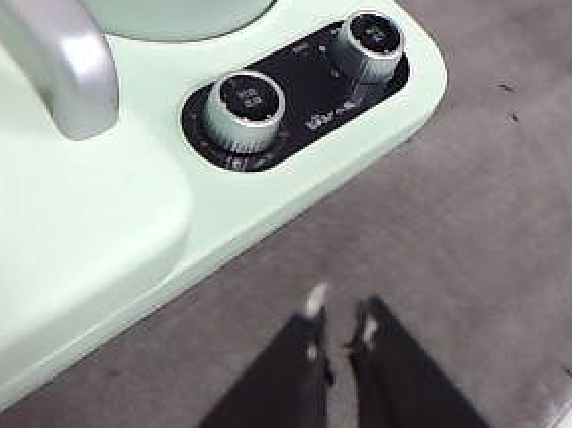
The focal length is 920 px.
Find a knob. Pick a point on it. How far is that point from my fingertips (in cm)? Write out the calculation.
Where the fingertips would meet: at (349, 330), depth ≈ 12.3 cm
Knob: at (243, 103), depth ≈ 39.0 cm
Ahead = object depth - fingertip depth = 39.0 - 12.3 = 26.7 cm
Right of the fingertips ≈ -4.3 cm
Down from the fingertips ≈ -3.2 cm
Total distance = √(ahead² + right² + down²) = √(26.7² + (-4.3)² + (-3.2)²) = 27.2 cm
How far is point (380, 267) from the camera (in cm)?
45.5
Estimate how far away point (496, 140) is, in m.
0.539
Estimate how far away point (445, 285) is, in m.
0.461
